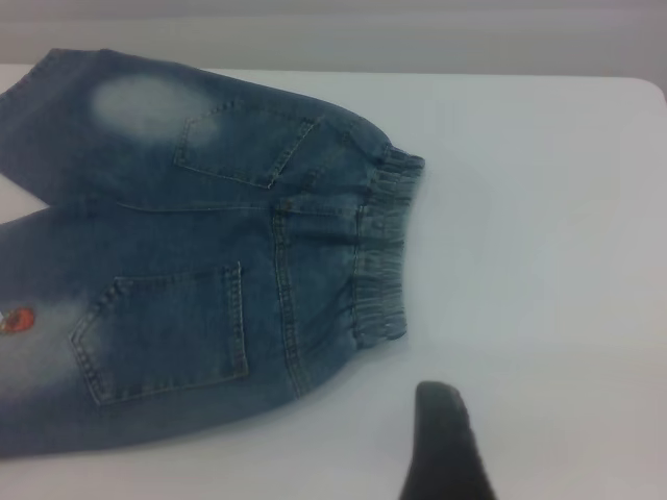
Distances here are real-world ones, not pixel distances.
Euclidean pixel [55, 140]–pixel [299, 155]	25.6 cm
camera range to pixel [500, 127]	66.3 cm
pixel [55, 140] depth from viewpoint	65.6 cm
